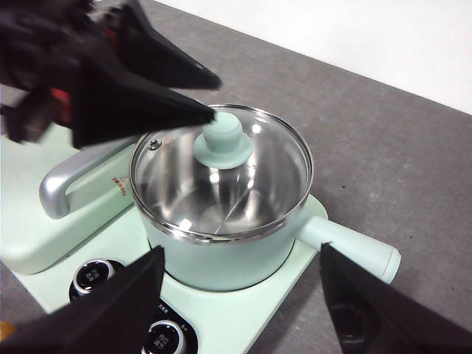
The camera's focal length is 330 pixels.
Query: Could a parallel gripper set to 40 centimeters close around the lid seen at [228, 161]?
(A) Yes
(B) No
Result: A
Query: Compute the depth of the lid seen at [228, 161] in camera coordinates.
(A) 49.1 centimeters
(B) 26.1 centimeters
Result: B
